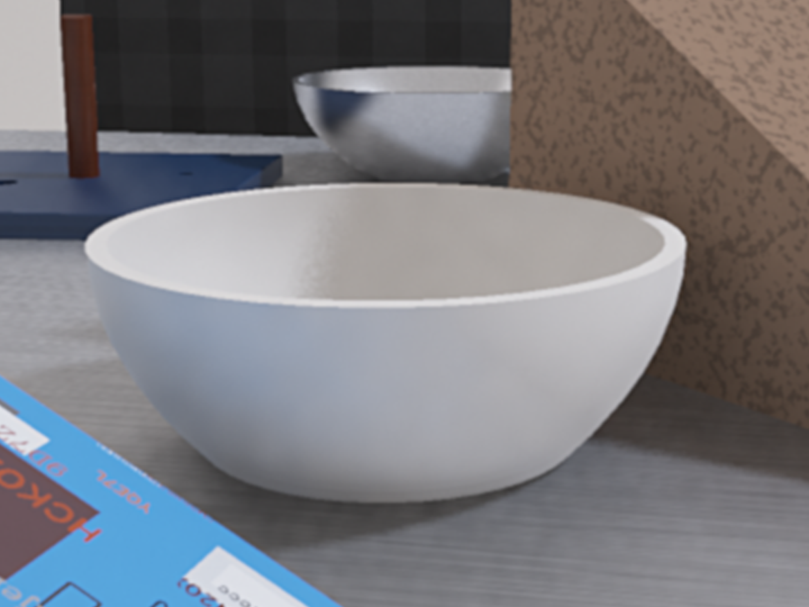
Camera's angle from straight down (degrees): 75
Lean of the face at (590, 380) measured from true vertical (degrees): 23
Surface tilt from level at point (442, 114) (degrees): 71
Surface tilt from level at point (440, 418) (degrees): 64
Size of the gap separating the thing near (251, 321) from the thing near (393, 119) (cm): 22
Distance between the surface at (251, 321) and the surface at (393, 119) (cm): 34
